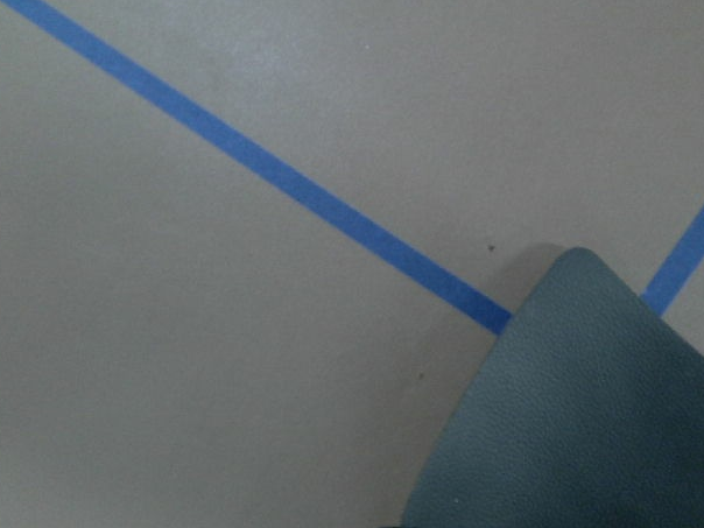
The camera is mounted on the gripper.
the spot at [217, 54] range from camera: 210 mm
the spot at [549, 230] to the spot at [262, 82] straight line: 121 mm
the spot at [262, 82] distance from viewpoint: 207 mm
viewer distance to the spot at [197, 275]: 209 mm
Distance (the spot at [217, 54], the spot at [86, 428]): 157 mm
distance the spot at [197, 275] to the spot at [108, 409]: 64 mm
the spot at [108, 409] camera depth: 213 mm
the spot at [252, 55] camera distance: 208 mm
